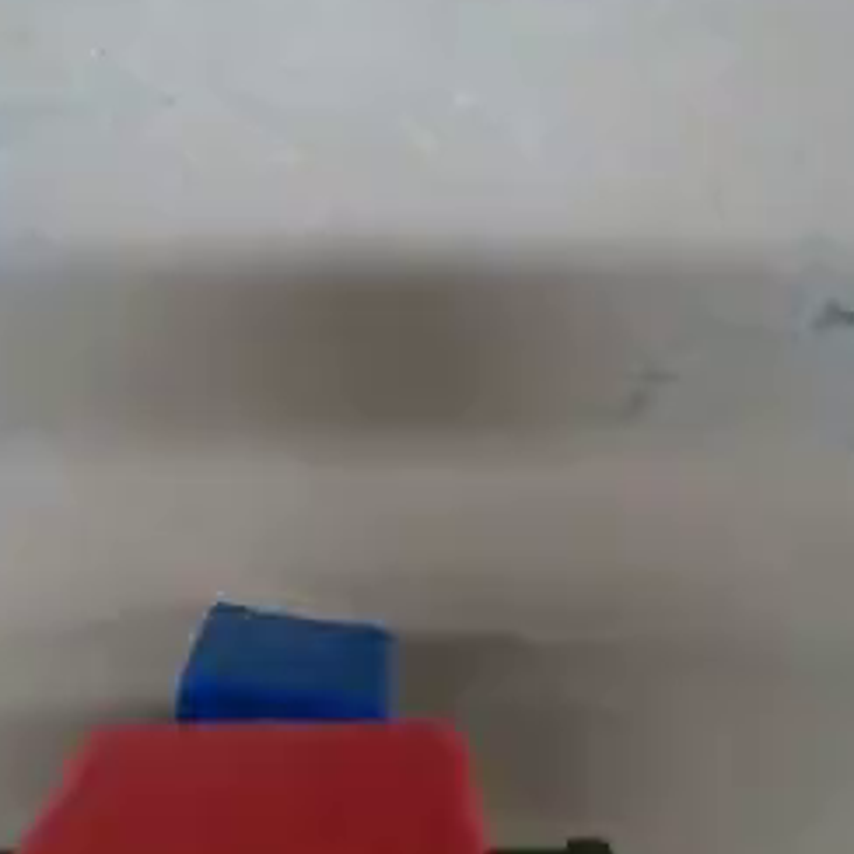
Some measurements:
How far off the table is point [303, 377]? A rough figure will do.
0.00 meters
